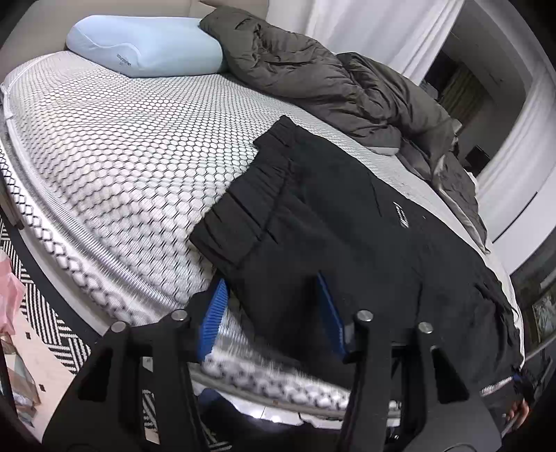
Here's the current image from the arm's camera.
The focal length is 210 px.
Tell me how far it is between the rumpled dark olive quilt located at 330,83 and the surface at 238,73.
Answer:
31.2cm
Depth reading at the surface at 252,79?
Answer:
58.8cm
